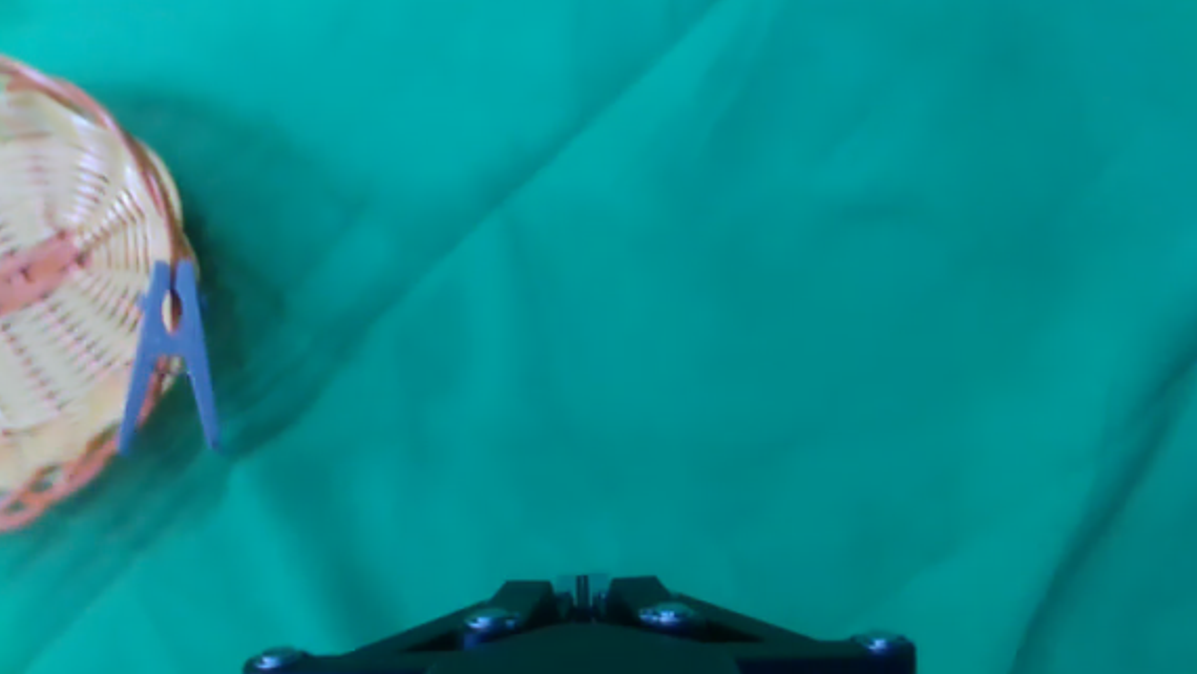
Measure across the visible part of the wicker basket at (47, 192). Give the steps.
Real size: about 13.5 cm
Edge pixels: (54, 78), (54, 502)
Apparent size = 502 - 78 = 424 px
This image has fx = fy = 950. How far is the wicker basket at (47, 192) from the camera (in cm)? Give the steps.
Depth = focal length * real size / apparent size = 950 * 13.5 / 424 = 30.2 cm
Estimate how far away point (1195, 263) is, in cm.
28.4
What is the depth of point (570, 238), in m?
0.308
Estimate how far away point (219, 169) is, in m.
0.318
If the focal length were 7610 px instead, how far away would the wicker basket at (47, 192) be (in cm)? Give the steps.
Depth = focal length * real size / apparent size = 7610 * 13.5 / 424 = 242.3 cm
